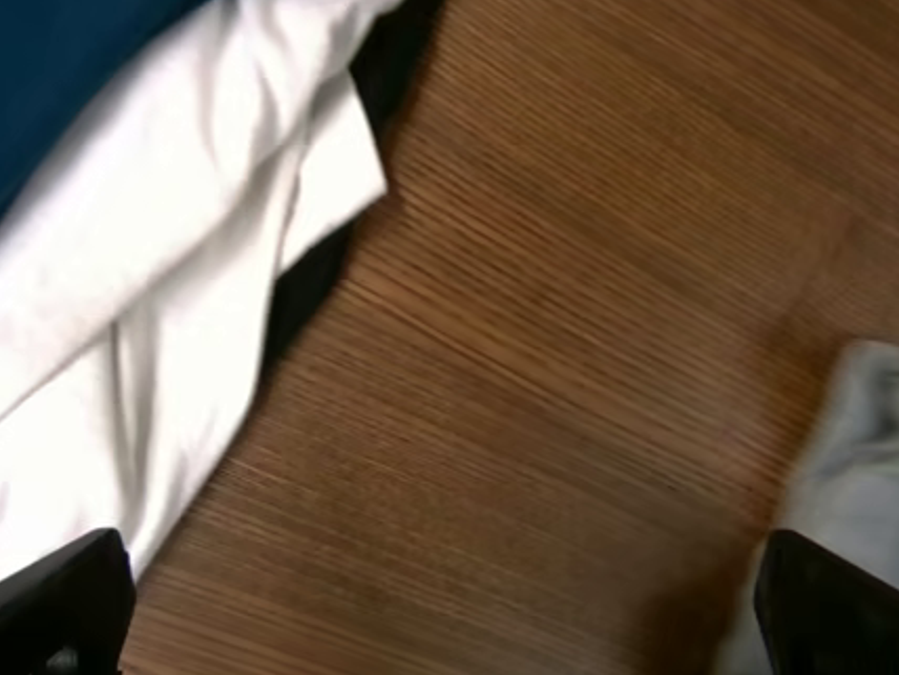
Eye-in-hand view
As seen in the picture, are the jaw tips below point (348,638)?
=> No.
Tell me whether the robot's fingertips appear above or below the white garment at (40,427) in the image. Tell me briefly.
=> The robot's fingertips appear below the white garment at (40,427) in the image.
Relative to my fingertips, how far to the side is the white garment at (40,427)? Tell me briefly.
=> 9.5 centimetres to the left or so.
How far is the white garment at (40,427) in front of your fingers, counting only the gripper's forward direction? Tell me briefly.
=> I'd say 6.1 centimetres.
